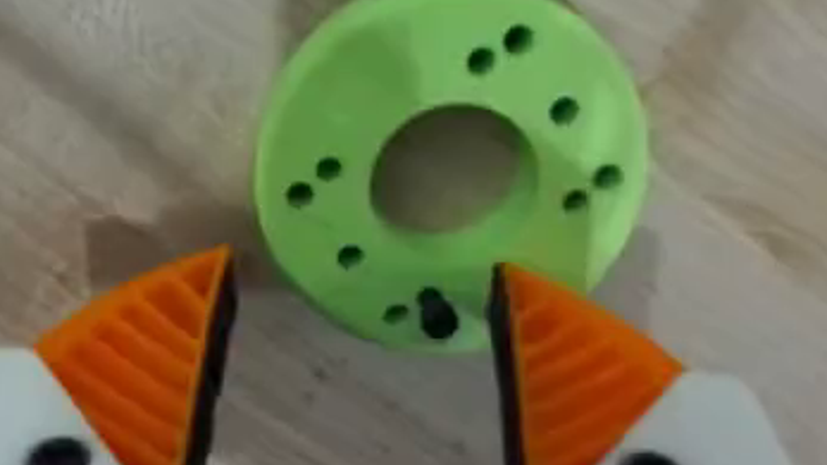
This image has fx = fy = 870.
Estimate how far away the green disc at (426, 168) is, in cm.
19.7
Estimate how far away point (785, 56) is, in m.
0.208
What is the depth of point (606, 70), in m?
0.196
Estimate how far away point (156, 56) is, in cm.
20.0
